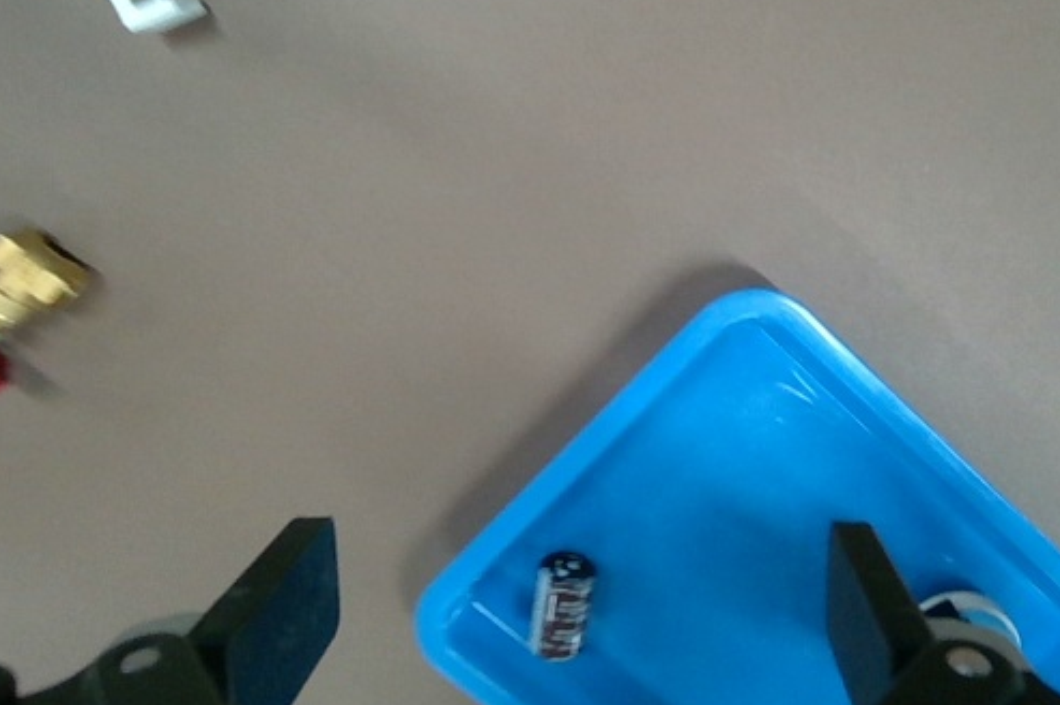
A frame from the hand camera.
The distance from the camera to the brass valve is 37.8 cm.
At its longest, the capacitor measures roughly 5.4 cm.
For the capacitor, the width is 2.7 cm.
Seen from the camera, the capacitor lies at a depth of 41.9 cm.
